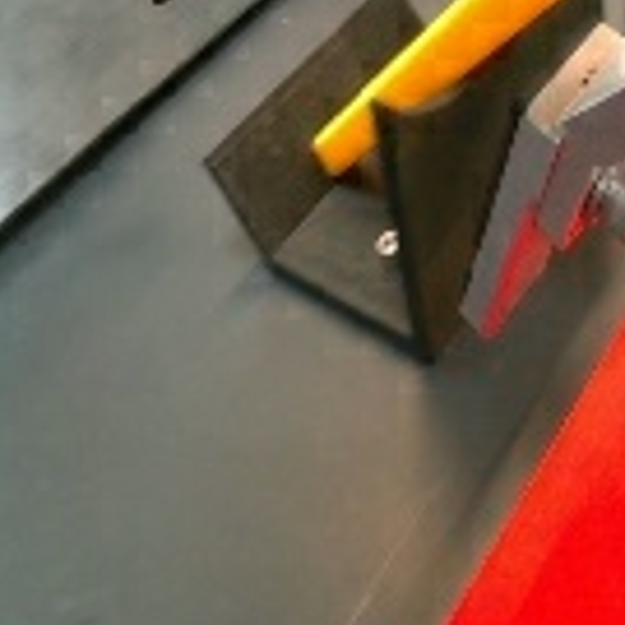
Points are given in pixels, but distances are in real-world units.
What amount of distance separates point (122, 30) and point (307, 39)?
0.11m

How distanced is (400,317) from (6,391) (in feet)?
0.54

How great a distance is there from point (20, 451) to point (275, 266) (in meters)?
0.11

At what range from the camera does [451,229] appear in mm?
232

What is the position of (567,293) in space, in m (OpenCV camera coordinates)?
(0.084, -0.005, 0.245)

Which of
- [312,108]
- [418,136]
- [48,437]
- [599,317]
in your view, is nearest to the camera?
[418,136]

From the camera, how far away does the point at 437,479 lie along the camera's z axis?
0.712 feet

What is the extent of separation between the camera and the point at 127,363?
28.4 centimetres

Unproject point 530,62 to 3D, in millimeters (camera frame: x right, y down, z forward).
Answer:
(72, -62, 241)

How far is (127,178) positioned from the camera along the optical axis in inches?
14.50

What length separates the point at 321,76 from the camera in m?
0.31

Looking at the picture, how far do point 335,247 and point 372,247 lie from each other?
0.01 meters

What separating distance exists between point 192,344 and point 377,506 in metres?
0.10

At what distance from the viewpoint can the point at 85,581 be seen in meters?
0.23

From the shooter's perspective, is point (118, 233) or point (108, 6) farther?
point (108, 6)

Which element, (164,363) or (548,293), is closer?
(548,293)

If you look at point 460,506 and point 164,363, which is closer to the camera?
point 460,506

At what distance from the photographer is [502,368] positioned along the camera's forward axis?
0.769 feet

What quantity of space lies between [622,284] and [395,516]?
96 millimetres

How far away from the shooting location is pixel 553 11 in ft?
0.80

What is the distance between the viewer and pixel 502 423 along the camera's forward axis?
0.22m

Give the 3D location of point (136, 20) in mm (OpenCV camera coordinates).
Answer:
(-101, -126, 406)

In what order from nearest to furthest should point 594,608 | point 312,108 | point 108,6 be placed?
1. point 594,608
2. point 312,108
3. point 108,6
